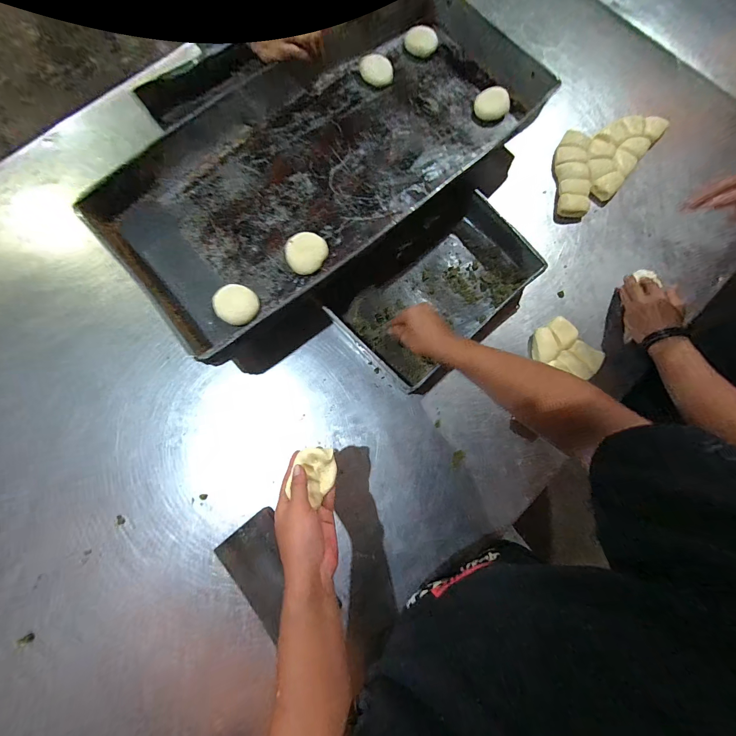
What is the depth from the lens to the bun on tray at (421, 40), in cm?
67.4
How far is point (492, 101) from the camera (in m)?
0.634
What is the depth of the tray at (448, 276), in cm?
61.5
